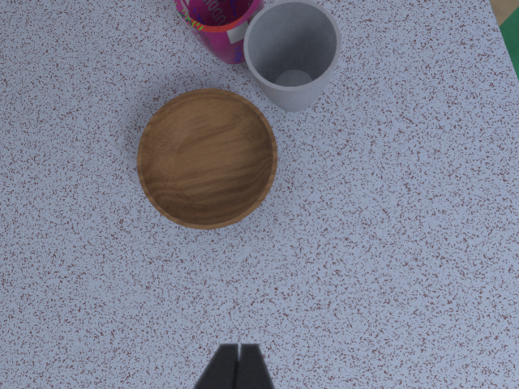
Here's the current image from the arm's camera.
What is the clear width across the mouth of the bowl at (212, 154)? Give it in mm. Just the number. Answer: 100
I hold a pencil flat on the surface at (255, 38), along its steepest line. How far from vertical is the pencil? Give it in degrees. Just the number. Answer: 4
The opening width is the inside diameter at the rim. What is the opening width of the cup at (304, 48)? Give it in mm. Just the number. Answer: 55
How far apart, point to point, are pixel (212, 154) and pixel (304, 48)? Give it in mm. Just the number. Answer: 109
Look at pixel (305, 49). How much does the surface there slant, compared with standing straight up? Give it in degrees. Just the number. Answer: 10
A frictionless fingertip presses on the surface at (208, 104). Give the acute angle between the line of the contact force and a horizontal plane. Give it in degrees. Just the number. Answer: 29
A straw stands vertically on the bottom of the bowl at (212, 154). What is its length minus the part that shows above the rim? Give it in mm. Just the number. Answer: 29
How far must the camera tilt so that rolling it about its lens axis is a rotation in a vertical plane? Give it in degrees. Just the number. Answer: 82
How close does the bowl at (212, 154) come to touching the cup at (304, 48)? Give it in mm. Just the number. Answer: 10
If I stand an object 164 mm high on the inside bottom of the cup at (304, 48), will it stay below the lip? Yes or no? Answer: No
